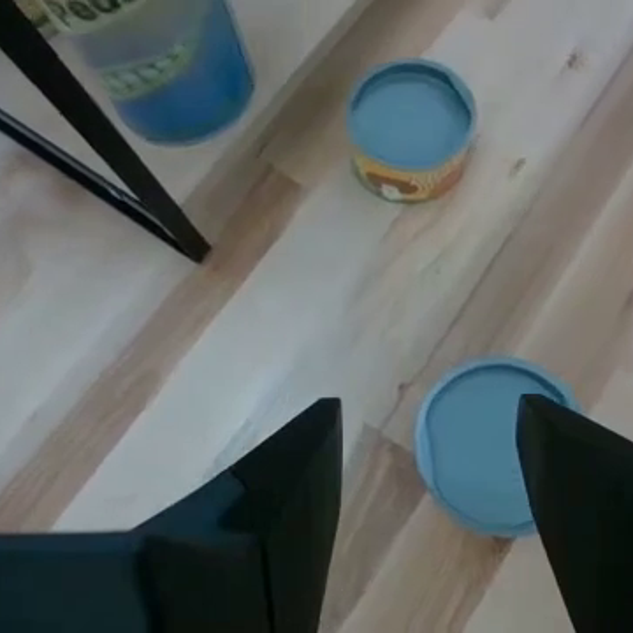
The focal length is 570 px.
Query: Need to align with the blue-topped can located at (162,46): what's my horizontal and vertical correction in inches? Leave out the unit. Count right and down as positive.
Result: (-3.5, -3.1)
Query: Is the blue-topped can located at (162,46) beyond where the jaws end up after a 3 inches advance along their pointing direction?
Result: yes
